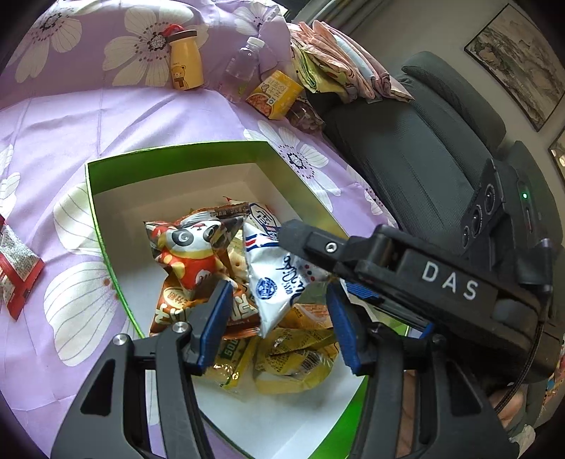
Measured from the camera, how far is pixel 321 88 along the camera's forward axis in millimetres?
502

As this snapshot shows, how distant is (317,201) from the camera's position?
0.227 metres

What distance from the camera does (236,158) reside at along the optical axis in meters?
0.232

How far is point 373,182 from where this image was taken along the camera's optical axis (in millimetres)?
617

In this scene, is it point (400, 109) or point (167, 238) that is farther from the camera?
point (400, 109)

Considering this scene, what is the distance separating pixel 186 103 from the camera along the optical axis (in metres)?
0.316

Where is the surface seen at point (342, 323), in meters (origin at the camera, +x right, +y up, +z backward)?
(0.025, -0.039, -0.084)

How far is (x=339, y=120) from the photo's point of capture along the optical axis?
665 mm

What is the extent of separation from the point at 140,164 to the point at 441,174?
2.524 ft

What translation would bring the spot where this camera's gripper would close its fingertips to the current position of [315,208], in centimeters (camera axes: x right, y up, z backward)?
(3.6, 5.9, -10.2)

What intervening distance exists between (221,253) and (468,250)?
0.173m

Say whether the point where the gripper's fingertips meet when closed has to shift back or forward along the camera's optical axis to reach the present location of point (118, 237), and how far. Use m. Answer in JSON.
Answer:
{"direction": "forward", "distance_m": 0.023}

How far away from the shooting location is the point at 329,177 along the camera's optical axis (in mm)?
480

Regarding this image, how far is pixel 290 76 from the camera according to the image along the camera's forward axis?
477 mm

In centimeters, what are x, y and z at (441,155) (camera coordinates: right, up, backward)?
(54.9, 26.1, -56.7)

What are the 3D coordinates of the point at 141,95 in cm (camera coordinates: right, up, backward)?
(-25.1, 24.0, -26.5)

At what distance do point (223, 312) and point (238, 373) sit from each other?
0.256ft

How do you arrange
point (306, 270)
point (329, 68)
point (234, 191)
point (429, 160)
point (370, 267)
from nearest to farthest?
point (370, 267) → point (306, 270) → point (234, 191) → point (329, 68) → point (429, 160)

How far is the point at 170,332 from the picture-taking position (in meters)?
0.069

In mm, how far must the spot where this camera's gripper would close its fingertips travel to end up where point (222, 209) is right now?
66

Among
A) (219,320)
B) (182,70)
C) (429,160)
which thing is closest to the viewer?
(219,320)

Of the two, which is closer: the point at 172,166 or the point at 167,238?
the point at 167,238

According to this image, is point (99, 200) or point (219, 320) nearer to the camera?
point (219, 320)

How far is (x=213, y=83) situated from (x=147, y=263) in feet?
1.407

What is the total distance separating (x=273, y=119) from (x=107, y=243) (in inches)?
18.50

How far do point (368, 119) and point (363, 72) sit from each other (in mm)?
173

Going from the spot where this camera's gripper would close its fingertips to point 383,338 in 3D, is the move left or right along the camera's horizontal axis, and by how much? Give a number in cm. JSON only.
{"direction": "right", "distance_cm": 3.7}
